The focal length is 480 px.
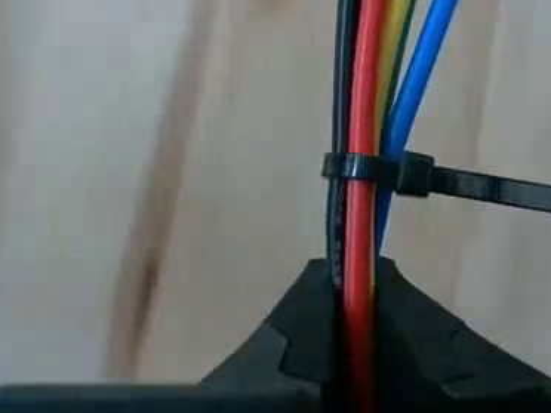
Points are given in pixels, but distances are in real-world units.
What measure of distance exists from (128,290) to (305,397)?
0.107 m

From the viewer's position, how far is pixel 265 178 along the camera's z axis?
0.140 meters

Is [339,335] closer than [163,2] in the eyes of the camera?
Yes

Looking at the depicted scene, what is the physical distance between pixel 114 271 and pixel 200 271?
0.023 meters

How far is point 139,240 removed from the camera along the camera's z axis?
5.24 inches

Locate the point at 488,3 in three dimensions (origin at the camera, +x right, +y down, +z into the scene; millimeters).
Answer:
(71, -68, 154)

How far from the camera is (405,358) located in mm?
66

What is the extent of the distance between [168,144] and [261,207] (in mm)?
32

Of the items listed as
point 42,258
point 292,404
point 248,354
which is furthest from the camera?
point 42,258

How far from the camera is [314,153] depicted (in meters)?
0.142

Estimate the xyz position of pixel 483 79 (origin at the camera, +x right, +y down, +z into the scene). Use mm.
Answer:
(68, -42, 153)

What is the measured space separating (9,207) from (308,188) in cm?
8.0

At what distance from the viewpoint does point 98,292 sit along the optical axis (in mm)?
131

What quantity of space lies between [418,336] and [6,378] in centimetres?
11.0

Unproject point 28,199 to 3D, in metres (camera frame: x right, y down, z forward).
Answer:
(-0.064, -0.002, 0.128)

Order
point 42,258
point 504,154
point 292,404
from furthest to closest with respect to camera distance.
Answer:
point 504,154 > point 42,258 > point 292,404

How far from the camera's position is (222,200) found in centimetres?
13.7

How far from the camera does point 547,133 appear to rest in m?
0.157

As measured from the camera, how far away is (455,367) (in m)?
0.059

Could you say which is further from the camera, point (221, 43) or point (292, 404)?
point (221, 43)

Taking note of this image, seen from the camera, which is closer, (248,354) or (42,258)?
(248,354)

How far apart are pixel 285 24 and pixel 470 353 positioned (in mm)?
110

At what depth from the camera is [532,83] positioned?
0.515 ft
